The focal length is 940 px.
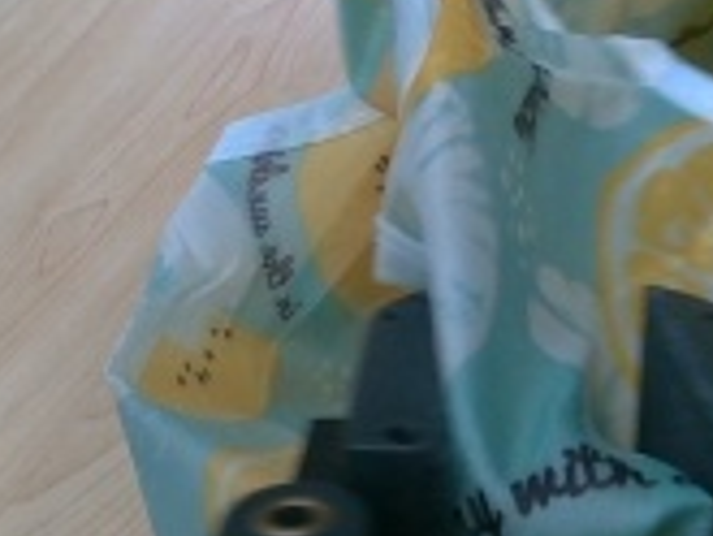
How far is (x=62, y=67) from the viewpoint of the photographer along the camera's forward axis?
354 mm

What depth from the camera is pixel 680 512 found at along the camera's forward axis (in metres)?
0.08

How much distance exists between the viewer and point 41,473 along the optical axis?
0.28 metres

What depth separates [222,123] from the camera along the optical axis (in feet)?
1.05

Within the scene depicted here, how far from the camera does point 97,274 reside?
1.004 ft

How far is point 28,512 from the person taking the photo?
0.902 ft

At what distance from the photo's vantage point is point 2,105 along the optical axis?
354mm

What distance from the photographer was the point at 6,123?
1.146ft

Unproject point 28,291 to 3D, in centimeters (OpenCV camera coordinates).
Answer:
(-10.4, 0.8, 31.1)
